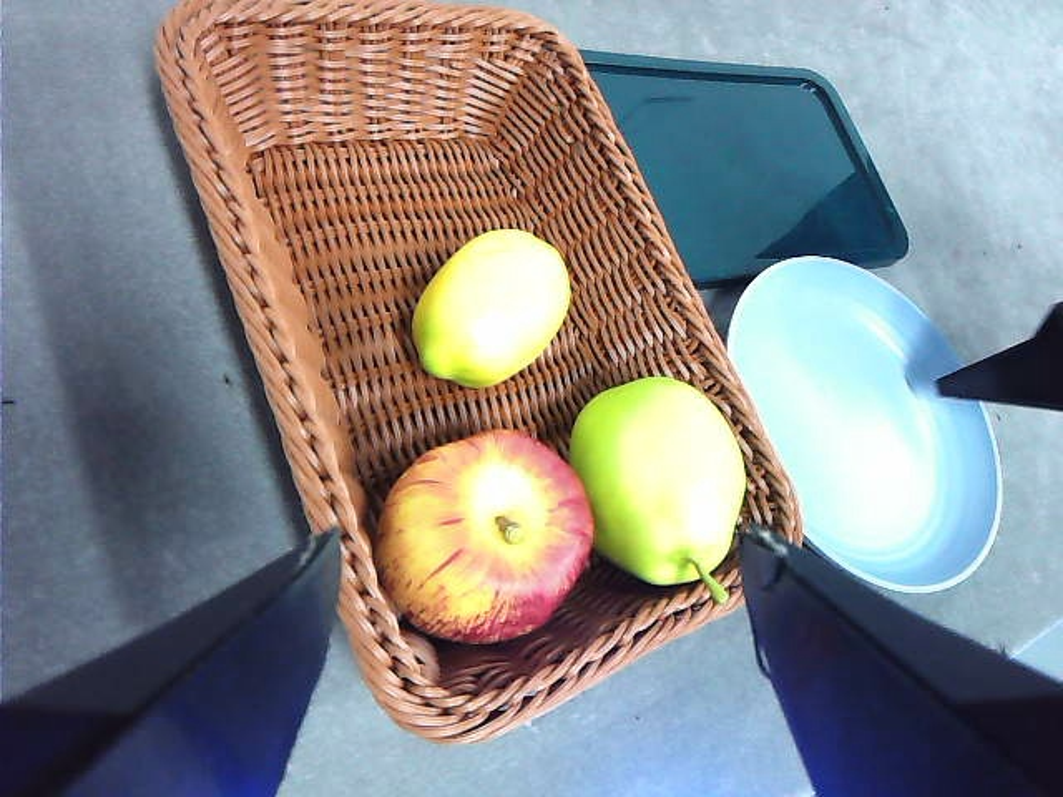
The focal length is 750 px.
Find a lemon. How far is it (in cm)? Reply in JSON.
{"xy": [494, 306], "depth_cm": 29.8}
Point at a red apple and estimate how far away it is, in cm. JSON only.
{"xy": [484, 535], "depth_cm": 24.1}
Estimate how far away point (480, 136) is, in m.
0.399
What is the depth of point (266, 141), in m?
0.340
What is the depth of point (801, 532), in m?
0.319
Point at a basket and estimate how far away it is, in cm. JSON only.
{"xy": [251, 249], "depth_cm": 26.1}
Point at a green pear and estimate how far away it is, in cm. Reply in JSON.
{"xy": [660, 474], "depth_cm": 28.0}
